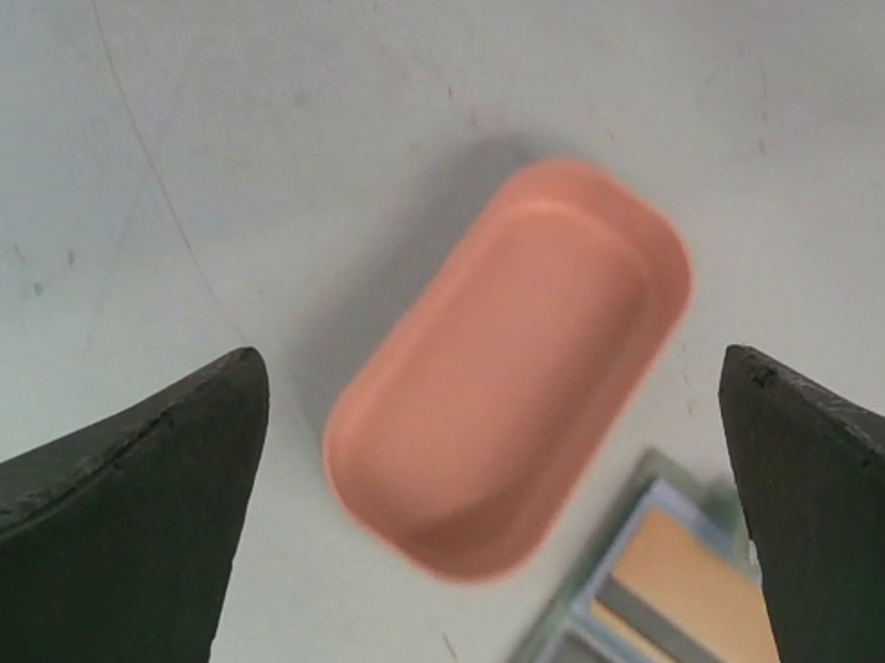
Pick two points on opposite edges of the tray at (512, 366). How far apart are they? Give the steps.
Real size ≈ 19.1 cm
Edges: (386, 545), (637, 199)
Size in the image = sqrt((637 - 386)^2 + (545 - 199)^2) = 427 px
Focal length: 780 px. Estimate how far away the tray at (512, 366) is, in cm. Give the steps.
Distance from the camera = focal length * real size / size in the image = 780 * 19.1 / 427 = 34.9 cm
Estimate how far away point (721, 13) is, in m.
0.456
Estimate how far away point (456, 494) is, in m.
0.345
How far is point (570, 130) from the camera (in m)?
0.414
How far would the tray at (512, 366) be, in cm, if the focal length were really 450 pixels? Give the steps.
Distance from the camera = focal length * real size / size in the image = 450 * 19.1 / 427 = 20.1 cm
